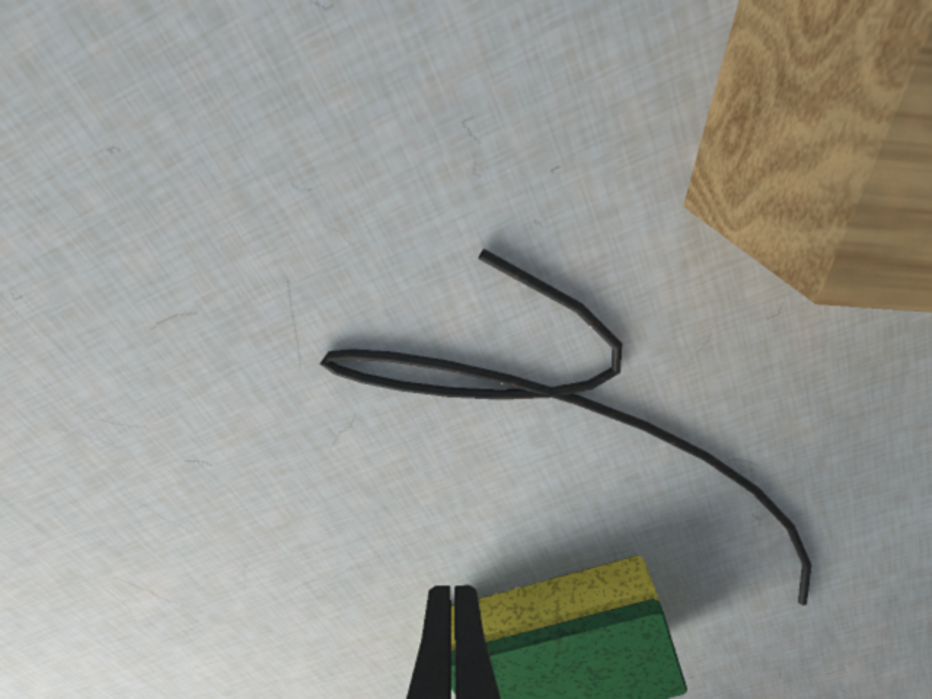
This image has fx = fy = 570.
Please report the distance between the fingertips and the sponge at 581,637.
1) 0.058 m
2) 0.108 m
2) 0.108 m
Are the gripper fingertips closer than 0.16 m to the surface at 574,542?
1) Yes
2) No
1) Yes
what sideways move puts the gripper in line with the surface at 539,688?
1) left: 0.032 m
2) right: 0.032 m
2) right: 0.032 m
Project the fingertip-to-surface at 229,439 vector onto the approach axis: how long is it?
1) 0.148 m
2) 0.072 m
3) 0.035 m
2) 0.072 m
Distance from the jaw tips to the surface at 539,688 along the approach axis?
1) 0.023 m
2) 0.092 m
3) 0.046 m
3) 0.046 m
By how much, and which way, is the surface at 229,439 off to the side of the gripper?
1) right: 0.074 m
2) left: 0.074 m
2) left: 0.074 m
